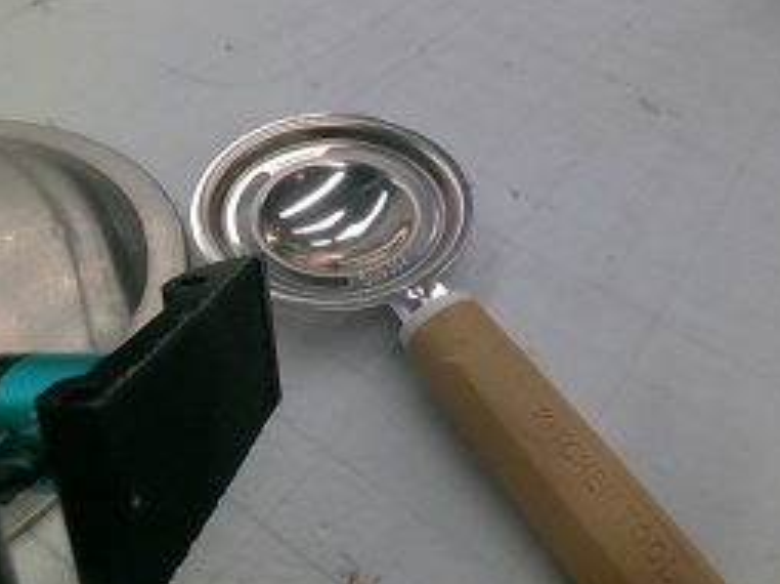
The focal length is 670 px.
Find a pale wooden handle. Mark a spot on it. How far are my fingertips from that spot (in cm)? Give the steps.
Where the fingertips would meet: at (548, 299), depth ≈ 11.4 cm
Pale wooden handle: at (637, 570), depth ≈ 12.2 cm
Ahead = object depth - fingertip depth = 12.2 - 11.4 = 0.8 cm
Right of the fingertips ≈ 1.7 cm
Down from the fingertips ≈ 5.0 cm
Straight-line distance = sqrt(ahead^2 + right^2 + down^2) = sqrt(0.8^2 + 1.7^2 + 5.0^2) = 5.3 cm
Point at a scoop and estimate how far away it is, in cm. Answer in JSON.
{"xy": [330, 195], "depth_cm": 18.8}
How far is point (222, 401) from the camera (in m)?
0.085
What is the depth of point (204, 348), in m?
0.080
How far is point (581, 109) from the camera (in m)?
0.246
